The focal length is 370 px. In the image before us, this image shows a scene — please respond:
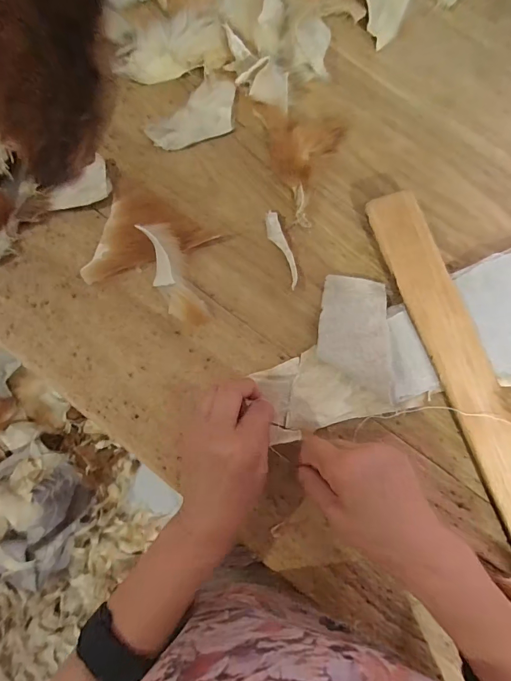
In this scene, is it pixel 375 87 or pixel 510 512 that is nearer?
pixel 510 512

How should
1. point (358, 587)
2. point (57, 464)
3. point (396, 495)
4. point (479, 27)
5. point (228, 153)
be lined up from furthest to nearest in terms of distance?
point (57, 464), point (479, 27), point (228, 153), point (358, 587), point (396, 495)

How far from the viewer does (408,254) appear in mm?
357

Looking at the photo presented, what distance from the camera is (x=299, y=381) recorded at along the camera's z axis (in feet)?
1.154

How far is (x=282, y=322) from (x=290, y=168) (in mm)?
160

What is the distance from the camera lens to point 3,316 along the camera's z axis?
1.118ft

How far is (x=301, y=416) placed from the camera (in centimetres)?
34.5

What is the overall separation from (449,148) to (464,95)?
69 mm

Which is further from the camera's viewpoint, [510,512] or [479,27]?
[479,27]

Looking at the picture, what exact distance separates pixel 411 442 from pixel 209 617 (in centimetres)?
23.2

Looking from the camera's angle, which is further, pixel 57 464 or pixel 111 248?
pixel 57 464

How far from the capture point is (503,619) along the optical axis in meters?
0.241

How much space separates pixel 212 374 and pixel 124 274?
131 mm

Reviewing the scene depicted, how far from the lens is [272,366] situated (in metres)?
0.358

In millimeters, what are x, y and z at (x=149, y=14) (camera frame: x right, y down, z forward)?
(-114, -348, 391)

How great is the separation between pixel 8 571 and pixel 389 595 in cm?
96.1

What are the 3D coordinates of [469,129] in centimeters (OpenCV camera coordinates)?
(24.2, -24.0, 41.5)

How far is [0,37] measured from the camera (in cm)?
30.5

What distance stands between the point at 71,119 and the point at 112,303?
181mm

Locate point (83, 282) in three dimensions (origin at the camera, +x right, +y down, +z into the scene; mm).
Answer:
(-167, -56, 354)

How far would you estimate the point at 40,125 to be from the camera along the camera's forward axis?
1.110 ft

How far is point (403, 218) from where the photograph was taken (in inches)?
14.16

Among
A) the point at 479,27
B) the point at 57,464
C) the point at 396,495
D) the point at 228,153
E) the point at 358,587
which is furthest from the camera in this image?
the point at 57,464
